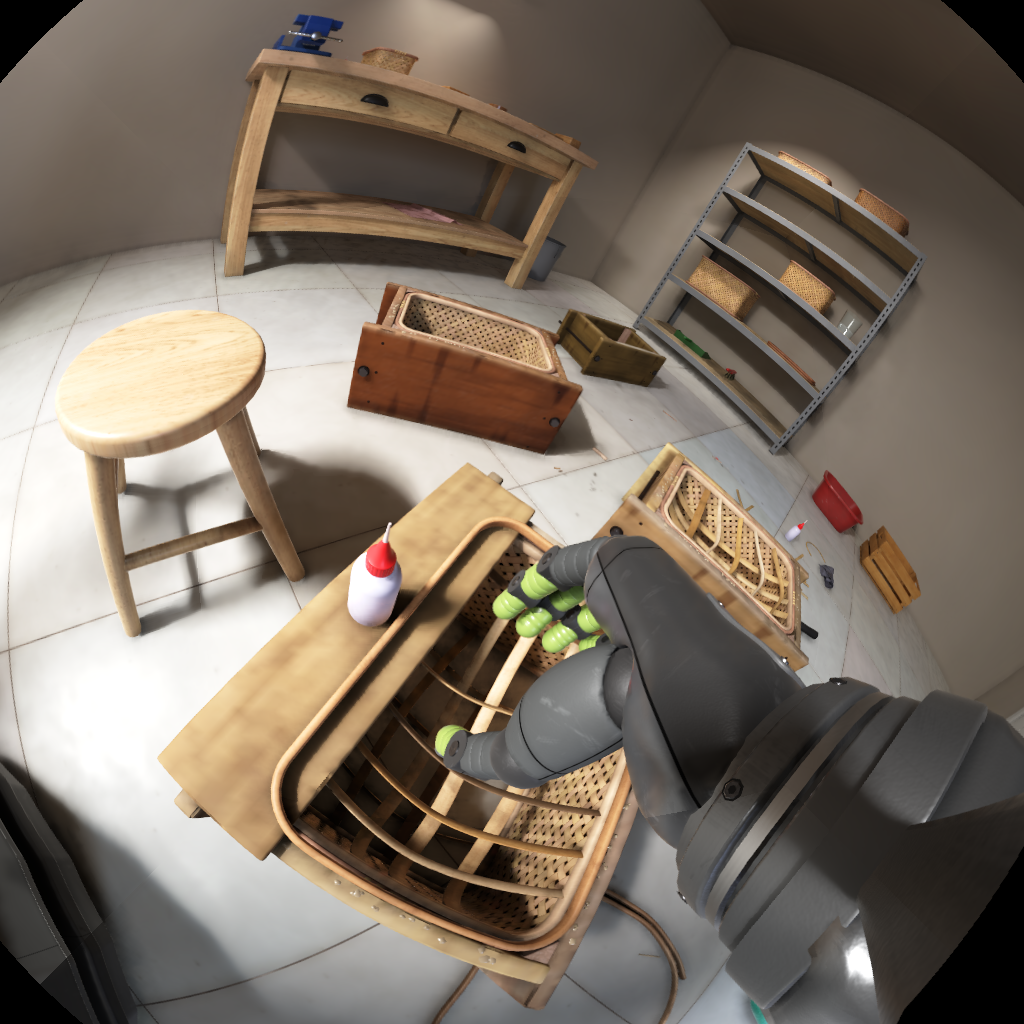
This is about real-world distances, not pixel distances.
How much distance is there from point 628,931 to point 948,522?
2.77 meters

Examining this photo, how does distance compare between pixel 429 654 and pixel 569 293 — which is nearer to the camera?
pixel 429 654

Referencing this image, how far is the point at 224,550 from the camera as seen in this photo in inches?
19.38

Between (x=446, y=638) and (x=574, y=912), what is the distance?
16.30 inches

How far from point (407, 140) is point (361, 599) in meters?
2.17

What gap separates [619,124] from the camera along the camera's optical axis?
1.70m

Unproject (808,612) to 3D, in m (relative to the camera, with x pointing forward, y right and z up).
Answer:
(1.041, 0.970, -0.329)

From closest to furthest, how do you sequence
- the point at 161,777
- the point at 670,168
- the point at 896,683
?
the point at 161,777 → the point at 896,683 → the point at 670,168

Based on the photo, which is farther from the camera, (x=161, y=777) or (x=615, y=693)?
(x=161, y=777)

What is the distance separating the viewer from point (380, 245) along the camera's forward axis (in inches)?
65.07

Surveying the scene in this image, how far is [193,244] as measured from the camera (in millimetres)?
1069

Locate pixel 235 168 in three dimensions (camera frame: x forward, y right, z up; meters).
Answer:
(0.911, -1.109, 1.377)

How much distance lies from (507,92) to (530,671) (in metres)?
2.52

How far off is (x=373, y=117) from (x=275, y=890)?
184.3 cm

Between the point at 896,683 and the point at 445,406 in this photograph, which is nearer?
the point at 445,406

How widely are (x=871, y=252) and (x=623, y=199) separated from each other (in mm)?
1813

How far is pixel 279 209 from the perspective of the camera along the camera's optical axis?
36.18 inches

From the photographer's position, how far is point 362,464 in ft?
2.34

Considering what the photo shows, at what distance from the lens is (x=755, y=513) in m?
1.30

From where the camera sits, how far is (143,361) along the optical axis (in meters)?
0.28

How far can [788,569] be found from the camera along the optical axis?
0.75 m

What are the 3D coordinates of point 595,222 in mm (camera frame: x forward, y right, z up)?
(2396, 616, 2136)

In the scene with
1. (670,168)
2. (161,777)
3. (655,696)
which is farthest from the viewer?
(670,168)
